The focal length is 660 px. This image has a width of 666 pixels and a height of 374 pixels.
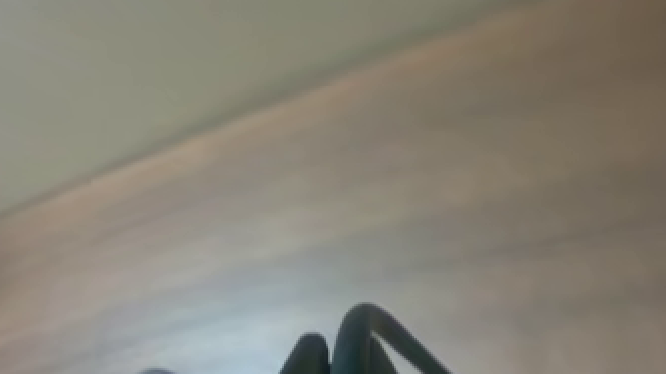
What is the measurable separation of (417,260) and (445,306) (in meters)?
0.04

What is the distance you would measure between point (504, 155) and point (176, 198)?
1.233 ft

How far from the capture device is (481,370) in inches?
17.40

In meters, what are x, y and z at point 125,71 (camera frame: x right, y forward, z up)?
(-0.217, 0.678, 0.122)

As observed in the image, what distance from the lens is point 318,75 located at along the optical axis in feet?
2.21

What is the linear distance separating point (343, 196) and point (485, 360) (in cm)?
20.0

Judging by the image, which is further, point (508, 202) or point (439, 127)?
point (439, 127)

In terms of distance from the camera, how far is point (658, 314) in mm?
394

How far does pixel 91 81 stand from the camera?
0.69 metres

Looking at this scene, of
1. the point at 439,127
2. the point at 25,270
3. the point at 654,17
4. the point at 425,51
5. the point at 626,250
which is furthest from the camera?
the point at 25,270

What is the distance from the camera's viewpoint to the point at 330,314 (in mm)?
533

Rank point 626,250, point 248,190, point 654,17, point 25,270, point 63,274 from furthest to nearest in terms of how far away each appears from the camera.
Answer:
point 25,270 > point 63,274 > point 248,190 > point 654,17 > point 626,250

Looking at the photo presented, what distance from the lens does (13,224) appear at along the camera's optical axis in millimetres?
914

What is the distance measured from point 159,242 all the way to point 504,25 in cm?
41.4

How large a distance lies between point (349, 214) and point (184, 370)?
204 mm

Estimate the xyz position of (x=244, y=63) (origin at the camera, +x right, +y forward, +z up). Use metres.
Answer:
(-0.091, 0.663, 0.127)

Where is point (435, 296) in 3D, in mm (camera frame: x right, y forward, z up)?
(75, 486, -79)

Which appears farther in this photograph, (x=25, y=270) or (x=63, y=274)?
(x=25, y=270)

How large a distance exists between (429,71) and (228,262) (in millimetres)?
261

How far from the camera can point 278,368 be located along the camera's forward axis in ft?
1.77

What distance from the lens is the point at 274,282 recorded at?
22.97 inches

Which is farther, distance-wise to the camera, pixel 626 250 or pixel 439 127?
pixel 439 127

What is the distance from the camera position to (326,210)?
23.12 inches
